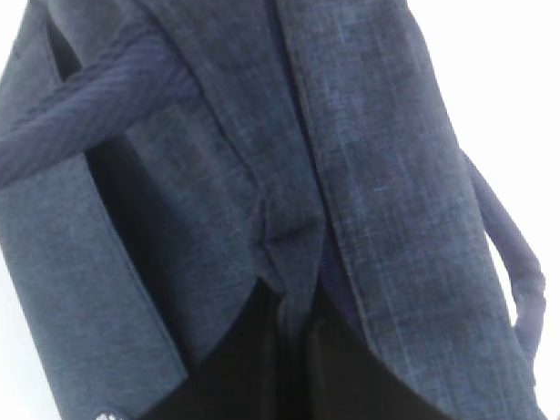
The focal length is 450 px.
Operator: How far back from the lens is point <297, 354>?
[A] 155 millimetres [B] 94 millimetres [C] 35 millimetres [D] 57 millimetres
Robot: B
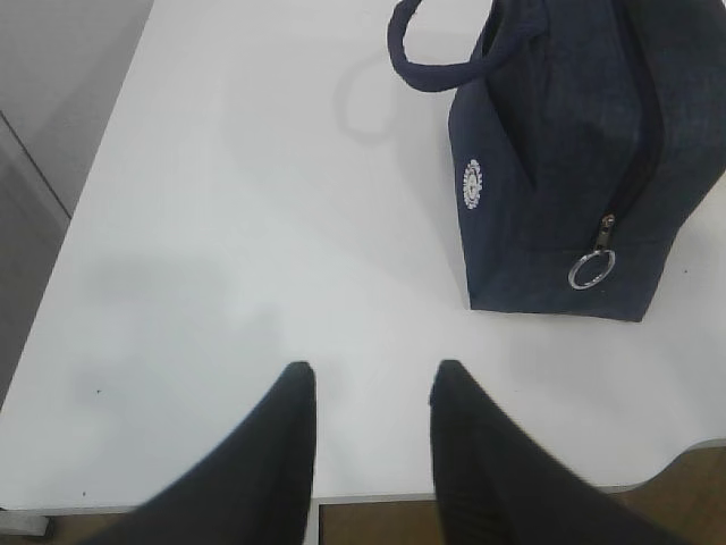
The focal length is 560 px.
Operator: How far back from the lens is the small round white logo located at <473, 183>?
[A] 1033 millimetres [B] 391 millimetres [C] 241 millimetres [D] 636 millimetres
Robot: B
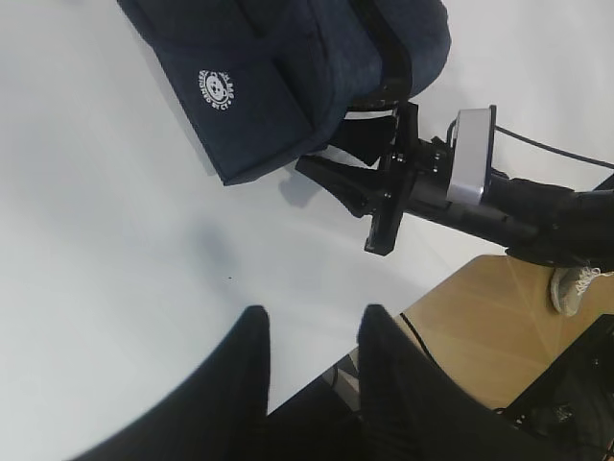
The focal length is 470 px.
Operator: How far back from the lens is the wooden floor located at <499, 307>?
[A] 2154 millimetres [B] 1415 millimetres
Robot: B
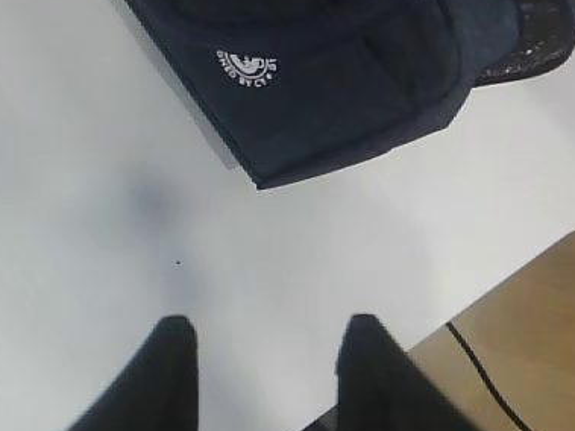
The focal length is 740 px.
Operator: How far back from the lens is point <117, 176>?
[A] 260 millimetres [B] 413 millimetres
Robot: B
